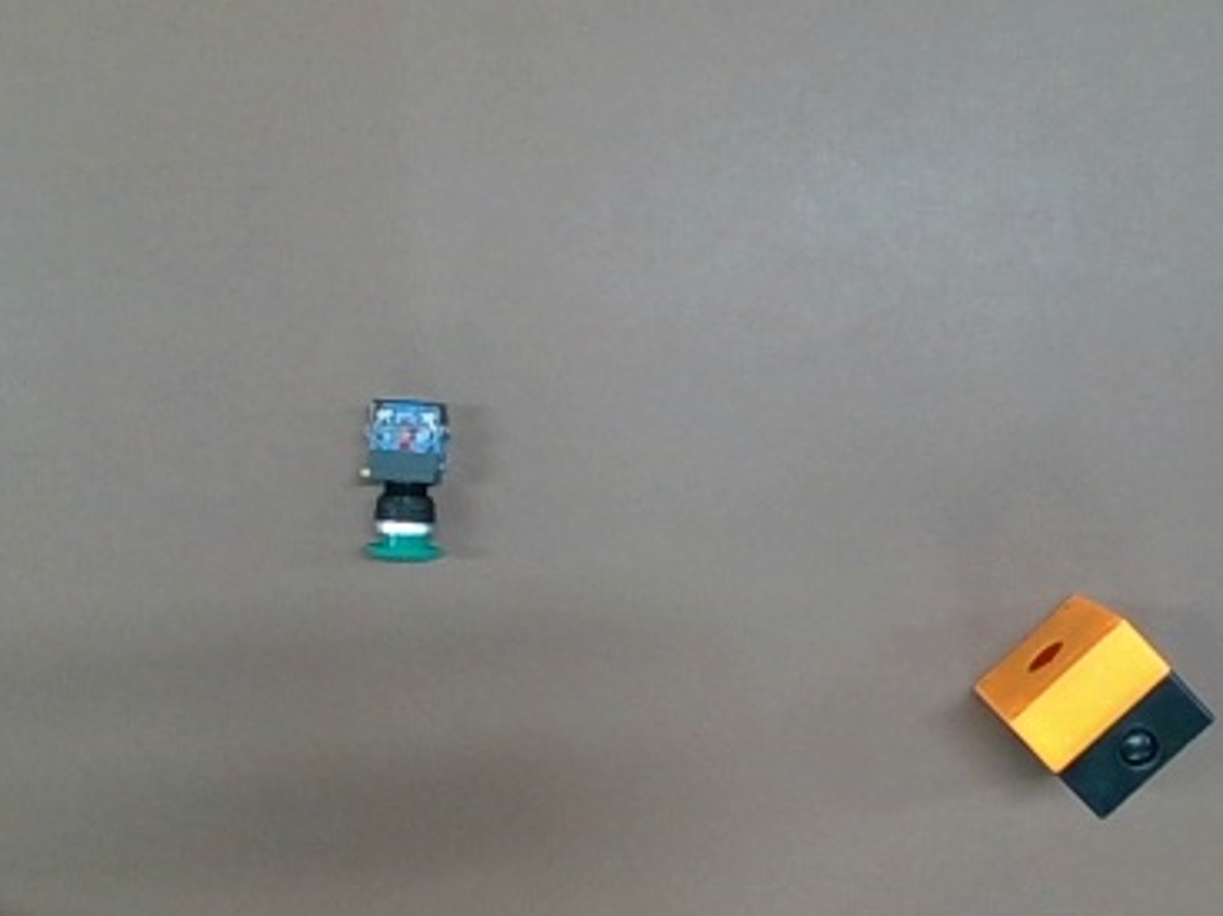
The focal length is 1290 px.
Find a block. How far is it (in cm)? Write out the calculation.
Pixel: (1098, 704)
Edges: (1032, 634), (1159, 771)
Size in pixels = sqrt((1159 - 1032)^2 + (771 - 634)^2) = 187 px
Real size: about 8.8 cm
Distance = focal length * real size / size in pixels = 1290 * 8.8 / 187 = 60.7 cm
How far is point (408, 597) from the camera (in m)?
0.664
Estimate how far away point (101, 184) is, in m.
0.642
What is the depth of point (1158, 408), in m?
0.648
